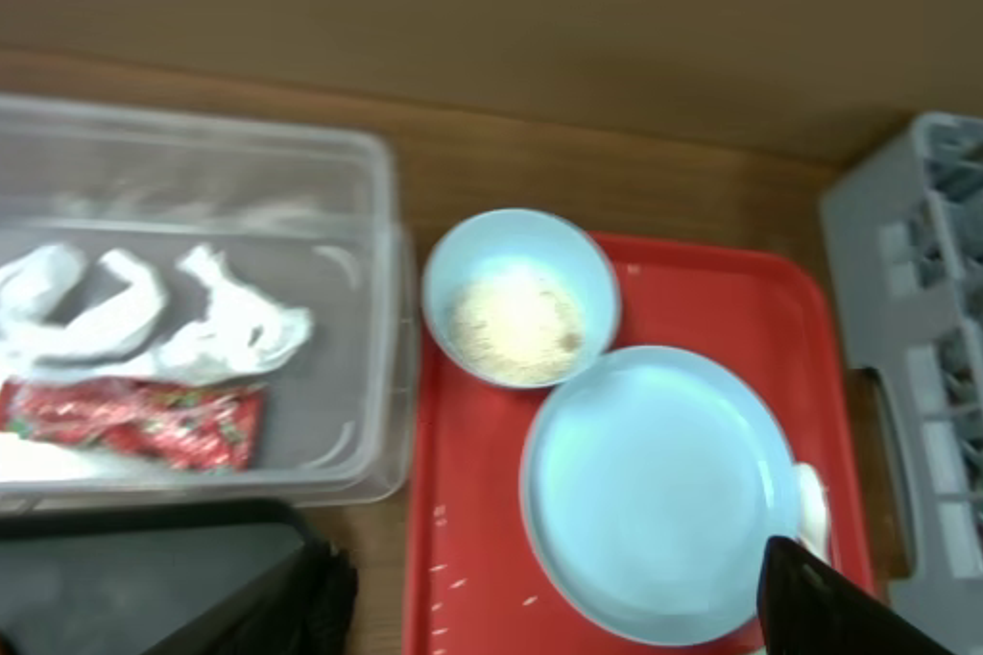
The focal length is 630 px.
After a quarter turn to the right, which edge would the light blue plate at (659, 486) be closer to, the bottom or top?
Bottom
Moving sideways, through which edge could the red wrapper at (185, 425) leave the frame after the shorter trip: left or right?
Left
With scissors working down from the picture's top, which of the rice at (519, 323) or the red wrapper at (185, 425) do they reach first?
The rice
